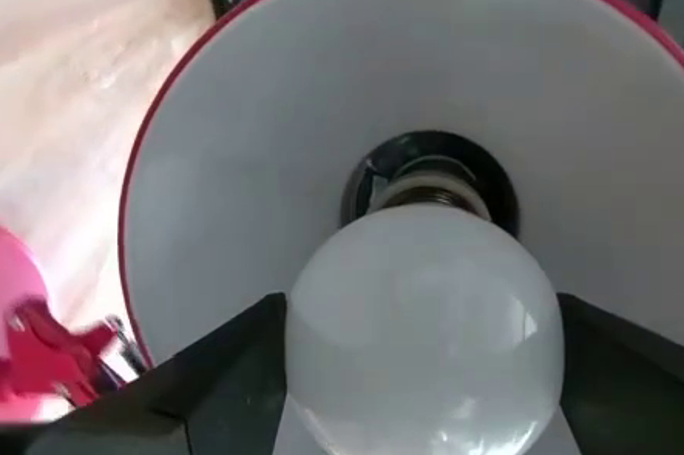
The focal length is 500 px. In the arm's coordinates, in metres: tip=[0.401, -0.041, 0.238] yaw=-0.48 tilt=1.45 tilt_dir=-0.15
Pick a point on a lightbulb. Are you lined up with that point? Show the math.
Lightbulb: at (422, 346)
Spot straight below the gripper: (419, 312)
Error right in the image ~ -0.024 m
Error up in the image ~ -0.001 m
Image right, in the arm's axes = (cos(yaw), sin(yaw)) = (cos(-0.48), sin(-0.48)) = (0.887, -0.462)
Image up, in the arm's axes = (-sin(yaw), cos(yaw)) = (0.462, 0.887)
Move = error right * image right + error up * image up = -0.024 * (0.887, -0.462) + (-0.001) * (0.462, 0.887) = (-0.022, 0.010) m
Goal = tip + move = (0.401, -0.041) + (-0.022, 0.010) = (0.379, -0.031) m
Length of the move = sqrt((-0.022)**2 + 0.010**2) = 0.024 m
Lined up (within 0.02 m)? 0.024 >= 0.02, so no
